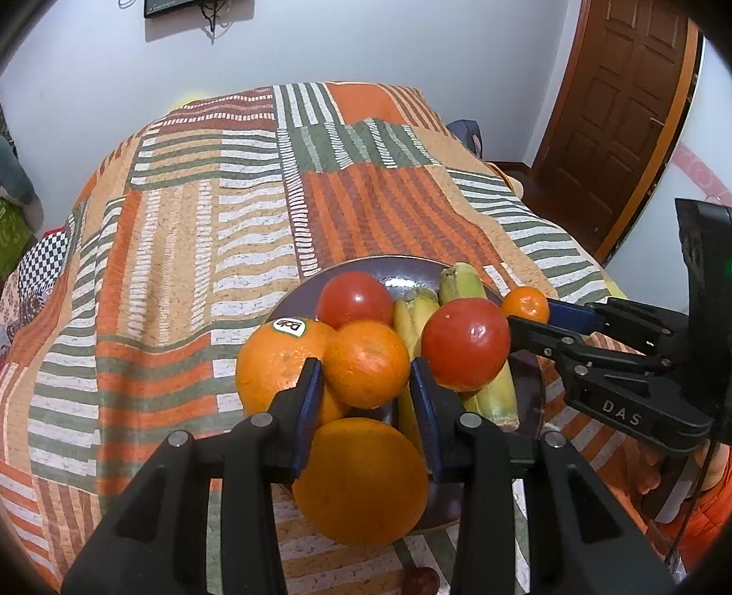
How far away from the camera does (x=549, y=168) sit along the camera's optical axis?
1602 mm

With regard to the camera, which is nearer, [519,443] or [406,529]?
[519,443]

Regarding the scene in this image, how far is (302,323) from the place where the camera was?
146mm

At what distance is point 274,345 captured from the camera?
0.439 feet

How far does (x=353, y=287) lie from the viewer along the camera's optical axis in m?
0.171

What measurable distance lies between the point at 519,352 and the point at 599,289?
18.4cm

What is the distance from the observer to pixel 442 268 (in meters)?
0.221

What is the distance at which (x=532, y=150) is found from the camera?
5.477 feet

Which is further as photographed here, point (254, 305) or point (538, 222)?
point (538, 222)

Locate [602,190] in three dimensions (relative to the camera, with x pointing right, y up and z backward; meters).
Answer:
(1.509, 0.677, -1.276)

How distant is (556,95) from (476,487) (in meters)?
2.239

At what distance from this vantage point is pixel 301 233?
254 mm

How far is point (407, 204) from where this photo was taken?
30.4 cm

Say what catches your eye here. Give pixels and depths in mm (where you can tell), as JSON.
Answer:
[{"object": "brown door", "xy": [616, 111]}, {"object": "mandarin", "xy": [365, 362], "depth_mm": 101}, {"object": "dark plate", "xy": [406, 267], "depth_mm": 223}, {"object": "patchwork bedspread", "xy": [219, 233], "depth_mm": 255}, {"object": "big orange", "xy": [361, 479], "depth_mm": 93}]

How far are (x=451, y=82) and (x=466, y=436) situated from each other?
5.243 ft

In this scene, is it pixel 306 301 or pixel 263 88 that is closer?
pixel 306 301

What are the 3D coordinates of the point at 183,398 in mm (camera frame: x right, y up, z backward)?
(-124, -69, -159)

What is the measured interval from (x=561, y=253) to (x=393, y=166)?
0.239 m
